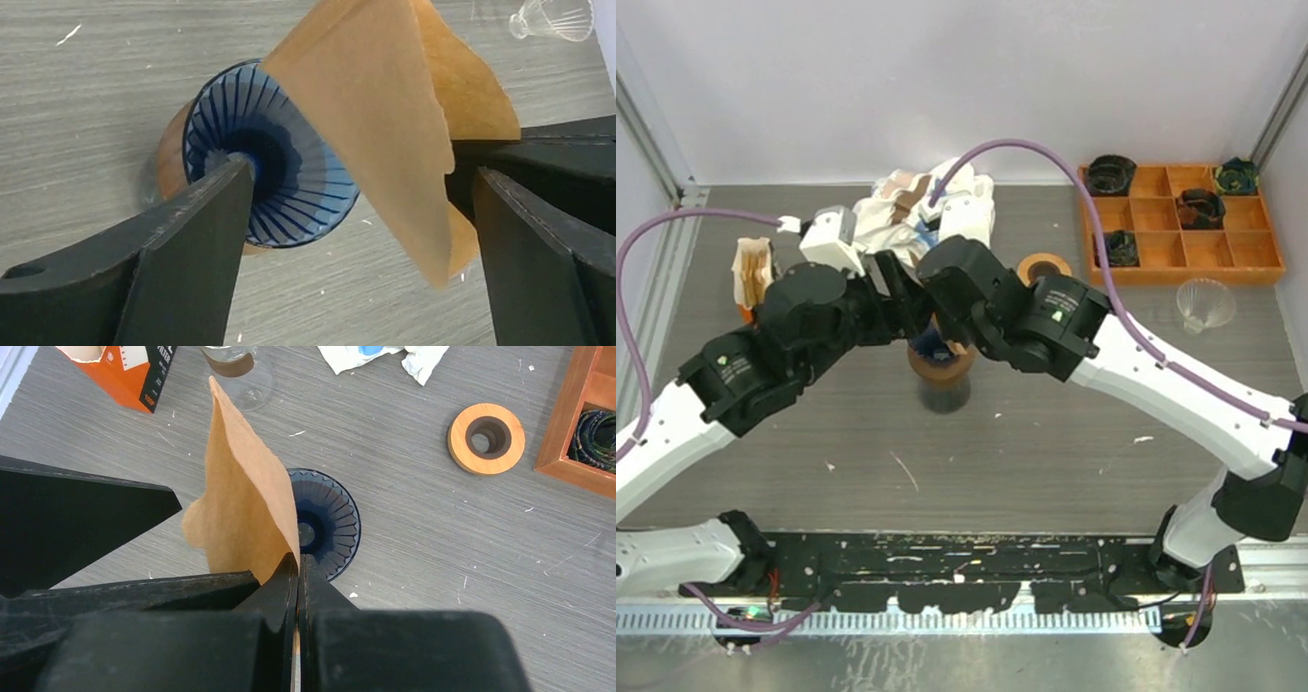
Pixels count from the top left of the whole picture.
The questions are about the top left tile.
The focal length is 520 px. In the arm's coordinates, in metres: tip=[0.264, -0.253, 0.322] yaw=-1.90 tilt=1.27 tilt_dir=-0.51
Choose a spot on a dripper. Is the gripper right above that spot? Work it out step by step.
Dripper: pixel (278, 169)
Going straight down, the gripper lands at: (155, 258)
Error right in the image ≈ 0.038 m
Error up in the image ≈ 0.043 m
Image right, in the arm's axes = (cos(yaw), sin(yaw)) = (cos(-1.90), sin(-1.90)) = (-0.323, -0.946)
Image up, in the arm's axes = (-sin(yaw), cos(yaw)) = (0.946, -0.323)
Move = error right × image right + error up × image up = 0.038 × (-0.323, -0.946) + 0.043 × (0.946, -0.323) = (0.028, -0.050) m
Target = tip + move = (0.264, -0.253) + (0.028, -0.050) = (0.292, -0.303) m
Length of the move = √(0.028² + (-0.050)²) = 0.057 m
Lined up (within 0.02 m)? 0.057 ≥ 0.02, so no
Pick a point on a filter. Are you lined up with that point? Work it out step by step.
Filter: pixel (375, 85)
Going straight down, the gripper lands at: (155, 258)
Error right in the image ≈ -0.004 m
Error up in the image ≈ 0.023 m
Image right, in the arm's axes = (cos(yaw), sin(yaw)) = (cos(-1.90), sin(-1.90)) = (-0.323, -0.946)
Image up, in the arm's axes = (-sin(yaw), cos(yaw)) = (0.946, -0.323)
Move = error right × image right + error up × image up = -0.004 × (-0.323, -0.946) + 0.023 × (0.946, -0.323) = (0.023, -0.004) m
Target = tip + move = (0.264, -0.253) + (0.023, -0.004) = (0.287, -0.257) m
Length of the move = √(0.023² + (-0.004)²) = 0.023 m
Lined up (within 0.02 m)? 0.023 ≥ 0.02, so no
